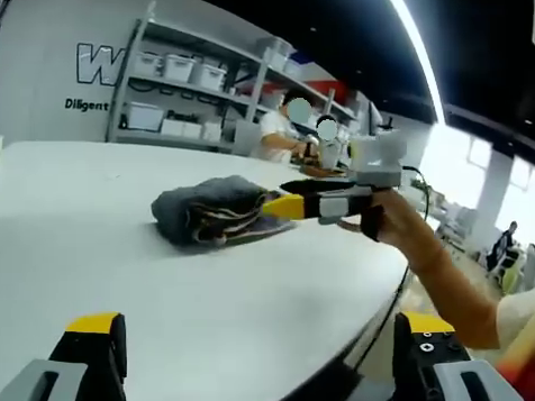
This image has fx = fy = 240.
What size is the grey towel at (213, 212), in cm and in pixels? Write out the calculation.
Real span ~ 18.1 cm
Edges: (158, 224), (264, 201)
Apparent span = sqrt((264 - 158)**2 + (224 - 201)**2) = 108 px
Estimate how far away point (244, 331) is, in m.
0.215
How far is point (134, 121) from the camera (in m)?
2.052
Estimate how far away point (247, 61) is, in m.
2.531
